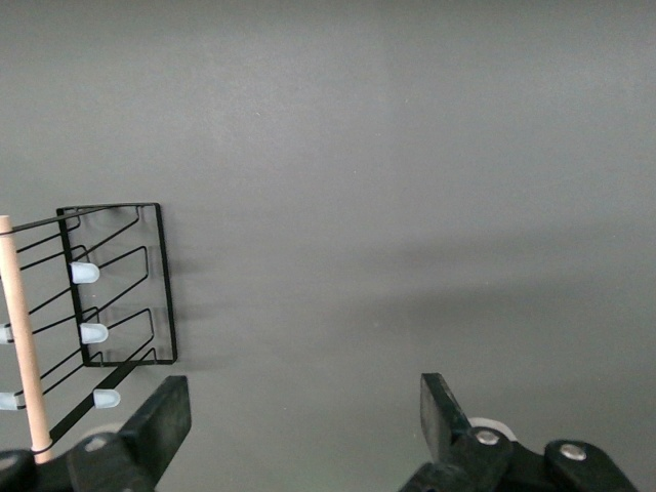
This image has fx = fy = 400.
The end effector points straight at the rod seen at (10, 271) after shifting twenty-six centimetres left and three centimetres up.
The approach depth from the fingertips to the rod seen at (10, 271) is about seventeen centimetres.
